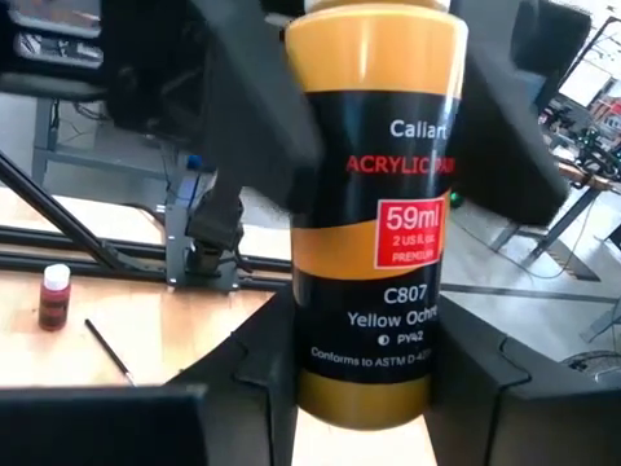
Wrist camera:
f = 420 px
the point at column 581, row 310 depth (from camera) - 323.8 centimeters
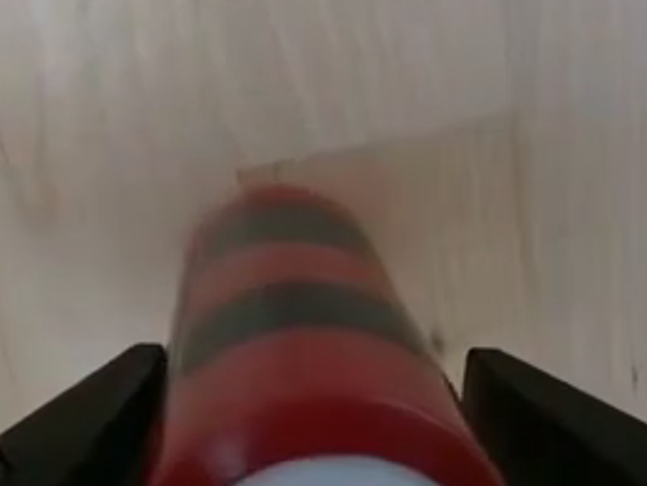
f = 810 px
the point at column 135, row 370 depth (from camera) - 9.3 centimeters
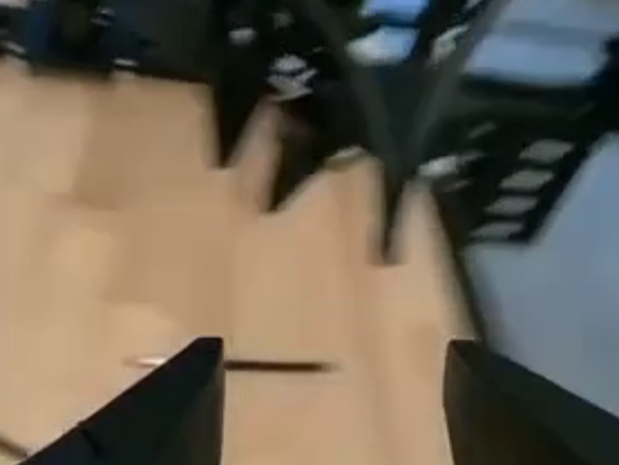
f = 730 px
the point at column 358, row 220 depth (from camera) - 67.3 centimeters
